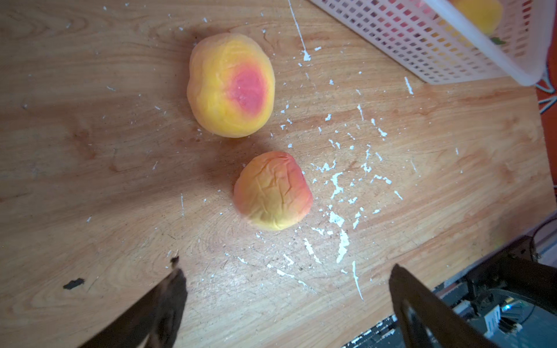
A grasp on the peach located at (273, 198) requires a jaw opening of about 65 millimeters.
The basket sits 216 millimeters from the camera.
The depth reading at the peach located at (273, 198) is 156 millimeters.
